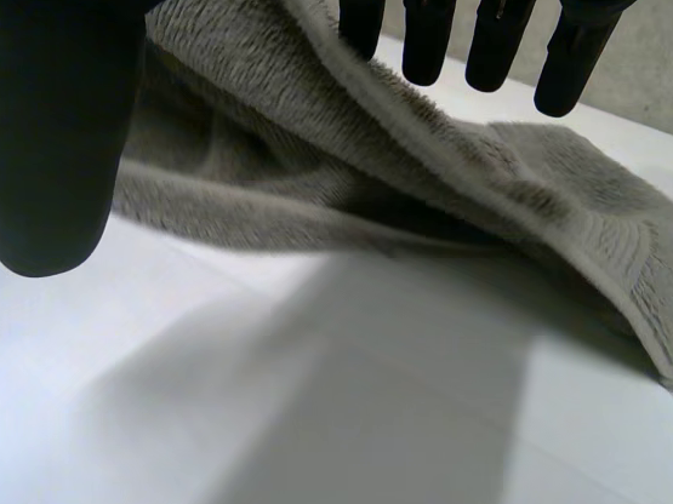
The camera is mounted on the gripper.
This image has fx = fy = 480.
Question: What's farther from the viewpoint: the surface at (x=348, y=373) or the surface at (x=644, y=76)?
Answer: the surface at (x=644, y=76)

Question: How far off is the surface at (x=637, y=391) from whoever took this picture? Use centimetres. Roughly is fine.
Answer: roughly 19 cm

Question: Find the depth of the surface at (x=437, y=280). Use centimetres. Roughly is fine.
Answer: roughly 22 cm

Question: Depth comparison between the surface at (x=398, y=307) and the surface at (x=184, y=383): which is farther?
Answer: the surface at (x=398, y=307)

